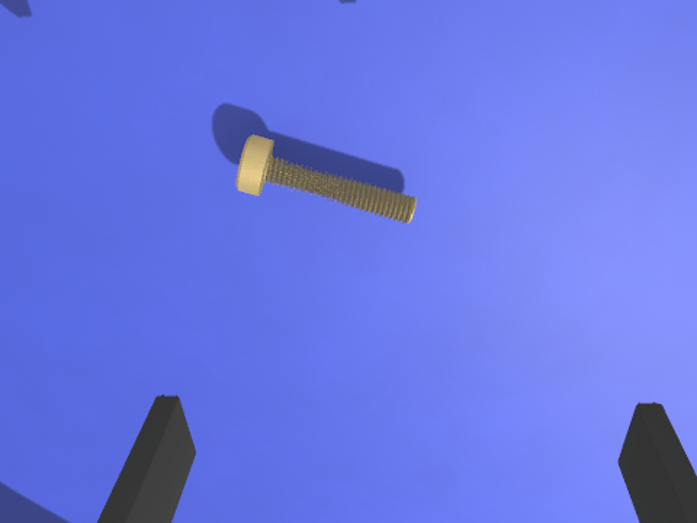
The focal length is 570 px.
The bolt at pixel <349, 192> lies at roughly 22.8 cm from the camera.
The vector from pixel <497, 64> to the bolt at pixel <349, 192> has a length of 7.4 cm.
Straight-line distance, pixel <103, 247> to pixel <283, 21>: 13.4 cm.
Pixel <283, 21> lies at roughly 20.9 cm from the camera.
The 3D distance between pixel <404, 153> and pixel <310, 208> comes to 4.8 cm.
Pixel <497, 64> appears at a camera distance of 21.2 cm.
